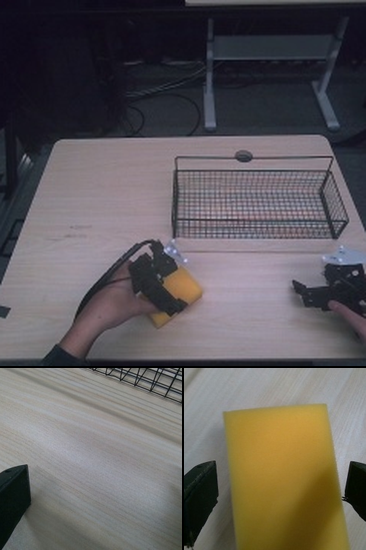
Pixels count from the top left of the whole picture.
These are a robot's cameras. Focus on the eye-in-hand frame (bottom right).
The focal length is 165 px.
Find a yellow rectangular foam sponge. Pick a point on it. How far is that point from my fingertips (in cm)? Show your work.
Where the fingertips would meet: pixel (282, 468), depth ≈ 11.2 cm
Yellow rectangular foam sponge: pixel (282, 478), depth ≈ 10.1 cm
Forward = object depth - fingertip depth = 10.1 - 11.2 = -1.1 cm
Right of the fingertips ≈ -0.1 cm
Down from the fingertips ≈ 0.5 cm
Straight-line distance = √(forward² + right² + down²) = √((-1.1)² + (-0.1)² + 0.5²) = 1.2 cm
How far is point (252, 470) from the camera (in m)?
0.100
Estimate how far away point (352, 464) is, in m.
0.088
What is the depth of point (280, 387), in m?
0.144
